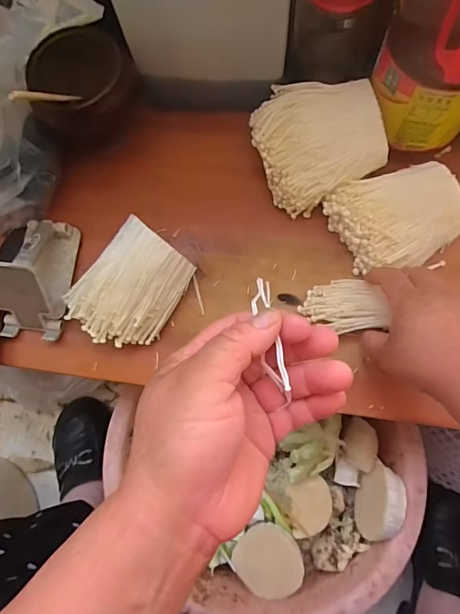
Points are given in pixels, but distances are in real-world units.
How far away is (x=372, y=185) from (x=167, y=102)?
24.4 cm

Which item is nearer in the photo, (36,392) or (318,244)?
(318,244)

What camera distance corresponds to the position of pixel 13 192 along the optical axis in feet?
1.441

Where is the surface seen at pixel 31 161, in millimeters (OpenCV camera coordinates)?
(-204, -149, 442)

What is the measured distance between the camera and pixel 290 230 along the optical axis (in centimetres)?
48.8

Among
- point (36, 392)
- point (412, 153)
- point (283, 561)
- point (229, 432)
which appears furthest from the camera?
point (36, 392)

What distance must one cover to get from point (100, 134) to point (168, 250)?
16.5 cm

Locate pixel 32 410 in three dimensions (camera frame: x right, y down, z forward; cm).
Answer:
(-33.1, 17.4, 72.3)

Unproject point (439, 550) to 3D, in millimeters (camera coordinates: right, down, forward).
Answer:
(287, 334, 590)

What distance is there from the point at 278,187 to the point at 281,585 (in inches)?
18.64

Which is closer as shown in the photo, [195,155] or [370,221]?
[370,221]

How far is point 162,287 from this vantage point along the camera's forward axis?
44.1 centimetres

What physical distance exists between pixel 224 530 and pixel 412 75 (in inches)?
15.81

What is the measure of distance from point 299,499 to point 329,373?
40.0cm

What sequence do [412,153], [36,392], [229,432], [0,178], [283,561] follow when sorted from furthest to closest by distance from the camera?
1. [36,392]
2. [283,561]
3. [412,153]
4. [0,178]
5. [229,432]

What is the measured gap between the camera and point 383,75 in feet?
1.364

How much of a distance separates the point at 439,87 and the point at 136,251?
1.029 feet

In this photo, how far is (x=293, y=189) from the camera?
45.7 cm

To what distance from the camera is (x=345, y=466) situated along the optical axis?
578 mm

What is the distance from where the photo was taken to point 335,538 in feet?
1.815

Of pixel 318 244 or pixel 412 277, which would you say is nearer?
pixel 412 277

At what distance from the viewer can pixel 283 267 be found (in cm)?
48.0

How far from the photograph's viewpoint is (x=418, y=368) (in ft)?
1.104
